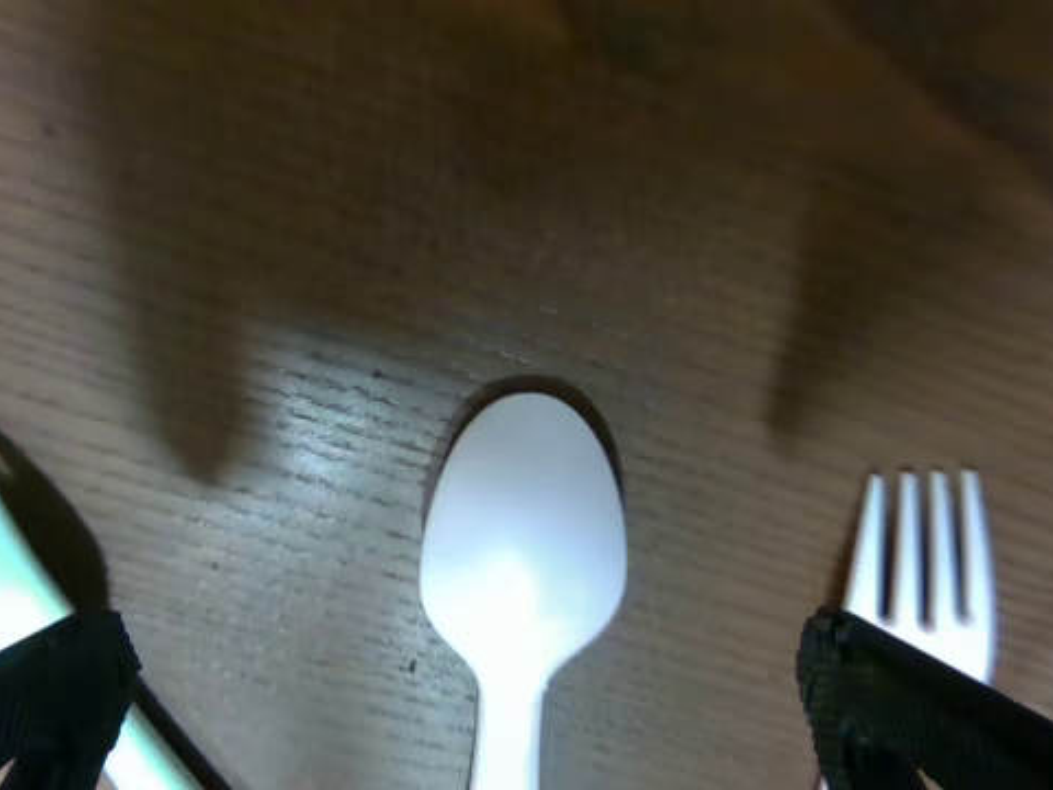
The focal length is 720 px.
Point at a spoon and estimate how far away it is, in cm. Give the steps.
Location: (523, 580)
Edge pixels: (422, 591), (621, 591)
Size in the image = 621 - 422 = 199 px
Physical size ≈ 3.3 cm
Depth = focal length × physical size / size in the image = 720 × 3.3 / 199 = 11.9 cm
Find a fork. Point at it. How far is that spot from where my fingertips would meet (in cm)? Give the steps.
Where the fingertips would meet: pixel (449, 649), depth ≈ 9.5 cm
Fork: pixel (946, 626), depth ≈ 11.9 cm
Ahead = object depth - fingertip depth = 11.9 - 9.5 = 2.4 cm
Right of the fingertips ≈ 8.3 cm
Down from the fingertips ≈ 0.5 cm
Distance = √(ahead² + right² + down²) = √(2.4² + 8.3² + 0.5²) = 8.7 cm
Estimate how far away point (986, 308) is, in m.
0.104
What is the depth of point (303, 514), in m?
0.120
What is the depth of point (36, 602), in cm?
11.6
